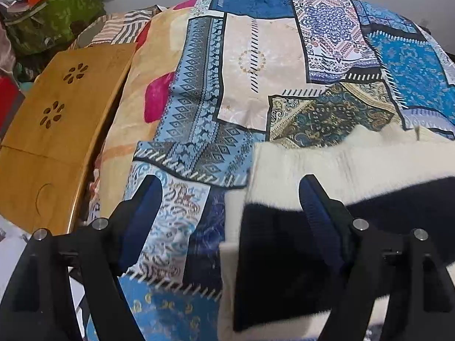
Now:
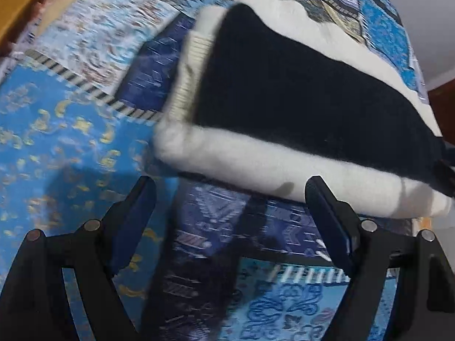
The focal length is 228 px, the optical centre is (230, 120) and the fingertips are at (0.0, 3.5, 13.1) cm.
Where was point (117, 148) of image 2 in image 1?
[198, 315]
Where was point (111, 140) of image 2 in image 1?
[192, 310]
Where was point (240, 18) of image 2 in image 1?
[253, 220]
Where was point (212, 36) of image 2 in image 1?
[236, 244]
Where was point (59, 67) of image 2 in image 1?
[135, 274]
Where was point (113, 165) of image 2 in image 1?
[197, 326]
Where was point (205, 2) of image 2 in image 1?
[232, 155]
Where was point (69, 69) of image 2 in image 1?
[143, 273]
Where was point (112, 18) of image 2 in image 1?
[157, 224]
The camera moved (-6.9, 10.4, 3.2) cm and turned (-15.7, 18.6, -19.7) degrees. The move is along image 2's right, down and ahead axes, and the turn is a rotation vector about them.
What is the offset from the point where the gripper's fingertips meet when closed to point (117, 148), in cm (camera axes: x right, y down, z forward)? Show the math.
Match in image 1: (198, 315)
Lens distortion: too large to triangulate
Depth ≈ 15.8 cm
Right of the camera ≈ -8.6 cm
Down from the camera ≈ 2.1 cm
From the fingertips = (right, down, depth) − fingertips = (-8.6, 2.1, 15.8) − (0.0, 3.5, 13.1) = (-8.6, -1.4, 2.7) cm
If I closed now, would that point be between the fingertips? no
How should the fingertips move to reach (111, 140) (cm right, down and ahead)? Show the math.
Match in image 1: (192, 310)
Lens distortion: too large to triangulate
Depth ≈ 15.9 cm
Right of the camera ≈ -9.2 cm
Down from the camera ≈ 1.6 cm
From the fingertips = (right, down, depth) − fingertips = (-9.2, 1.6, 15.9) − (0.0, 3.5, 13.1) = (-9.2, -1.9, 2.8) cm
If I closed now, would that point be between the fingertips? no
